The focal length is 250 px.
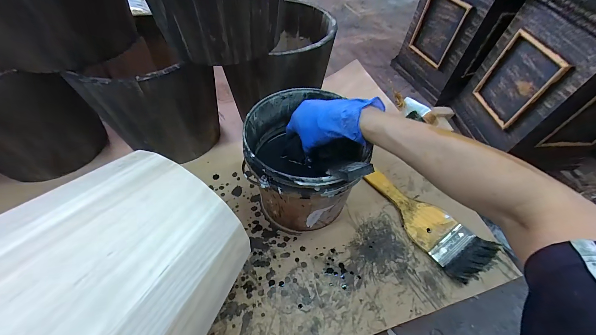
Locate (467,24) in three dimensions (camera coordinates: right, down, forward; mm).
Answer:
(355, -299, 533)

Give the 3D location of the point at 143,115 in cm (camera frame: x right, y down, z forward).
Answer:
(-23.4, -7.9, 38.7)

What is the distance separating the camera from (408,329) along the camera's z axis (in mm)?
967

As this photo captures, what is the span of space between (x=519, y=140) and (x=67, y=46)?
2.393 feet

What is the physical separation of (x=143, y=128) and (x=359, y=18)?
89.1 cm

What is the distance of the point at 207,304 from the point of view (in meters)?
0.221

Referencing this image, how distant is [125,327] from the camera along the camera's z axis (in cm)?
16.3

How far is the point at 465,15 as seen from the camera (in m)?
0.530

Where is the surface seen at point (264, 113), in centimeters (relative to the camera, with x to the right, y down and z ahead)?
(-5.2, -8.4, 39.2)

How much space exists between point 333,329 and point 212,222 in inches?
9.26

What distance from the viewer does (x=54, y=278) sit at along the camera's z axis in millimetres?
154

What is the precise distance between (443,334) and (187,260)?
1110 millimetres

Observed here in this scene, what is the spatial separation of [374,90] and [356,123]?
13.43 inches

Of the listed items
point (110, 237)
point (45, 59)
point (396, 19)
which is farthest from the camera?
point (396, 19)

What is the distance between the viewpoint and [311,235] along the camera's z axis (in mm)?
423

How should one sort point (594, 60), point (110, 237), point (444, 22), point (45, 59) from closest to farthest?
point (110, 237) < point (45, 59) < point (594, 60) < point (444, 22)

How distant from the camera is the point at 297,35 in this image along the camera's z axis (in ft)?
1.838

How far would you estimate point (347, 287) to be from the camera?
375mm

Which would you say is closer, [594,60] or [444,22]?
[594,60]

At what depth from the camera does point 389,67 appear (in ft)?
2.492

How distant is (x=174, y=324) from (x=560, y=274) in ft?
0.890

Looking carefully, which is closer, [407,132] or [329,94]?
[407,132]

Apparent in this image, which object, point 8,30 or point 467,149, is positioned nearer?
point 467,149
